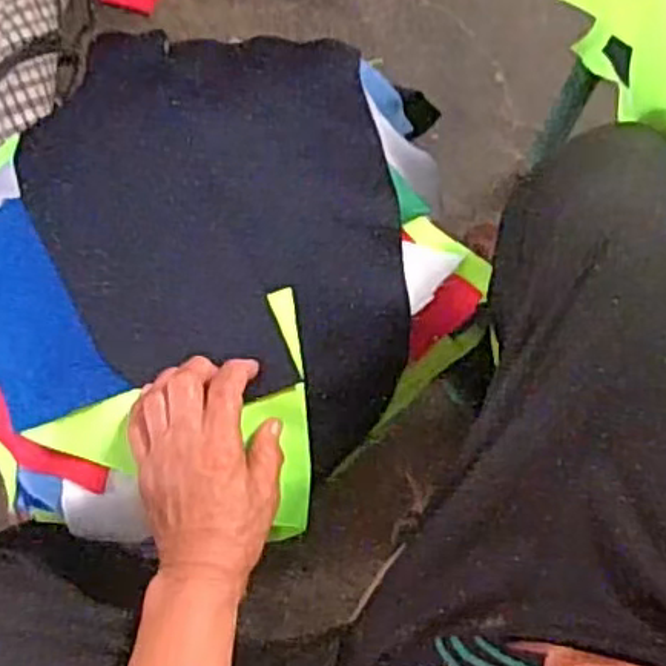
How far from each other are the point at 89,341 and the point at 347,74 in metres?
0.278

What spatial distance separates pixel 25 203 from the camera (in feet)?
1.955

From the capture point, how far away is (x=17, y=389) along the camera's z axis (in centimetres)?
58.6

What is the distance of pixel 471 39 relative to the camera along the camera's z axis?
38.28 inches

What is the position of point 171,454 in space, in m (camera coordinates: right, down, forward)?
(-0.097, 0.074, 0.519)

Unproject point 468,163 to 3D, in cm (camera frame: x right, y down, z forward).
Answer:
(13.8, -17.0, 91.3)

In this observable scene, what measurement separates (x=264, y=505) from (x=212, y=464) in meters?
0.043

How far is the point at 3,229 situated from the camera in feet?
1.937

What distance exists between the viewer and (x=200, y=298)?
0.592m

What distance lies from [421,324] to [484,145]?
0.396 meters

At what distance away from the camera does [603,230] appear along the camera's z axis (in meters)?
0.459

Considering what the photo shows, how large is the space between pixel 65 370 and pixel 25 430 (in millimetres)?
50

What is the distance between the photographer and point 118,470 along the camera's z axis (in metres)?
0.585

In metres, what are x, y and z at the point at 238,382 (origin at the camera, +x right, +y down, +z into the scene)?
(-0.058, 0.032, 0.536)

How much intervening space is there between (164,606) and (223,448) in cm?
9.6

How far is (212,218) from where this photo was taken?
0.594m

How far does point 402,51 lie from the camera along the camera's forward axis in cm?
96.6
